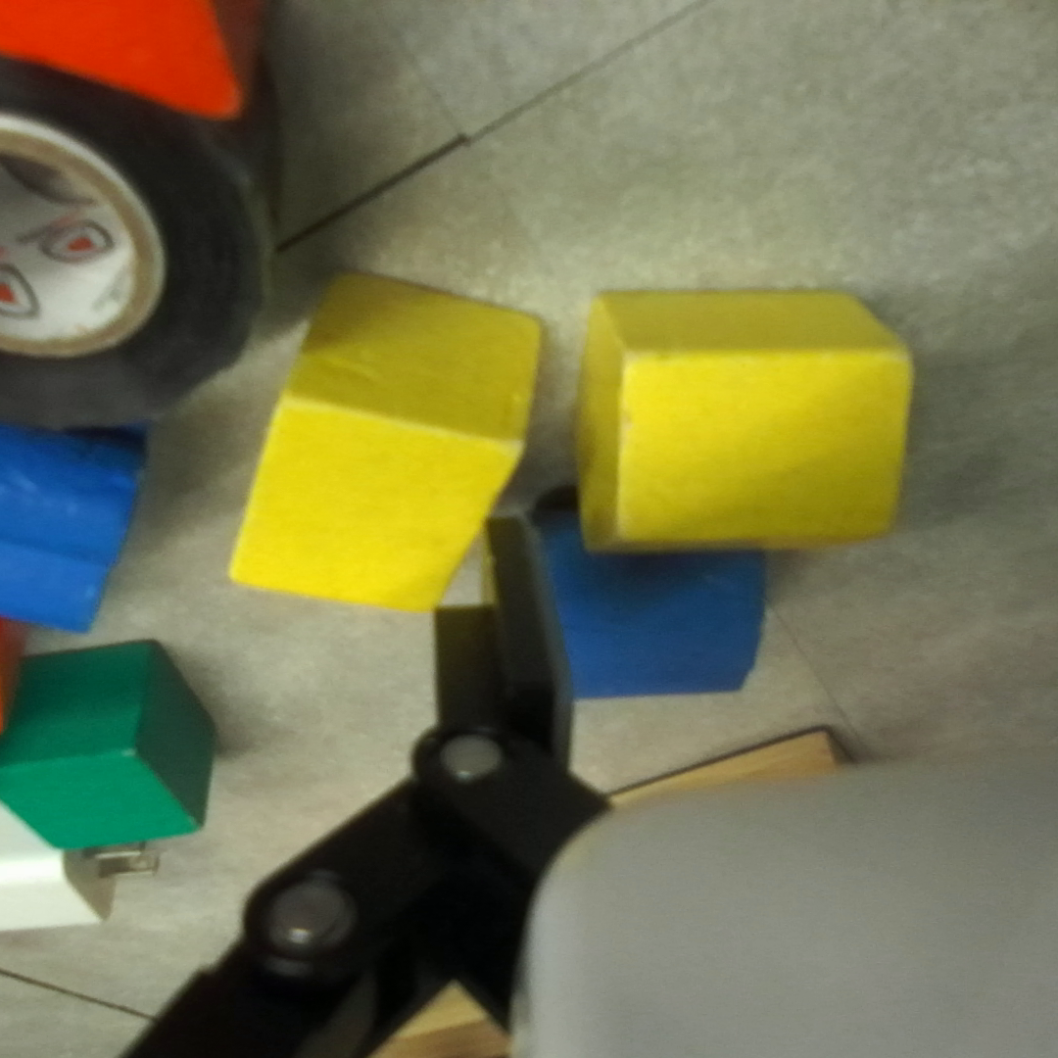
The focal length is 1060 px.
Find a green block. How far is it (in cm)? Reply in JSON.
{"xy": [101, 754], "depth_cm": 21.1}
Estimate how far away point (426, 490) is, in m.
0.15
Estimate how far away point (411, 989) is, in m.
0.10
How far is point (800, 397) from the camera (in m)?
0.14
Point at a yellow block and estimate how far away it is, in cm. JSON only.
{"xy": [402, 412], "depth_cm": 13.8}
